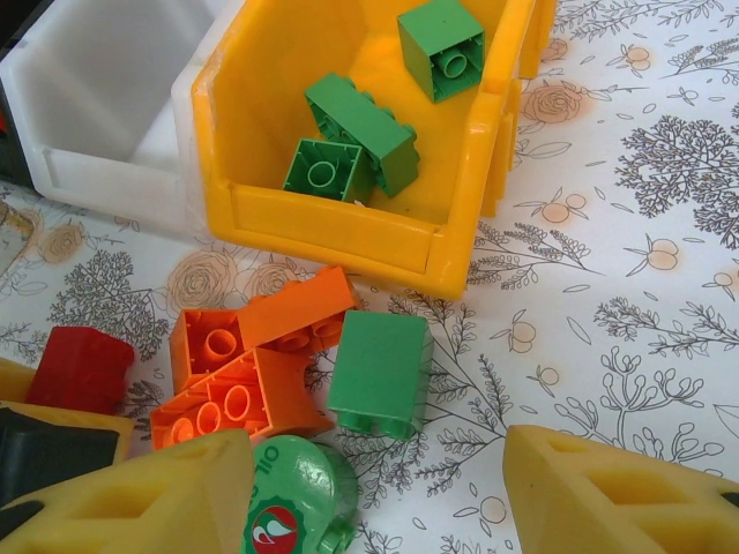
right or left: gripper position relative to the green lego located at (348, 115) in the photo?
=> right
Which object is more distant from the gripper's fingertips, the green block located at (386, 349) or the yellow container located at (411, 239)?
=> yellow container
In the camera image, is the green block located at (386, 349) up or down from the green lego located at (348, 115)?
=> down
